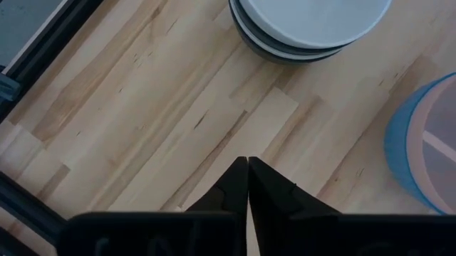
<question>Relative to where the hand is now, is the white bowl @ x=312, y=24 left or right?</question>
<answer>Right.</answer>
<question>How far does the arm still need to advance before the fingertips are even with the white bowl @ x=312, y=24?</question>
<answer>About 130mm.</answer>
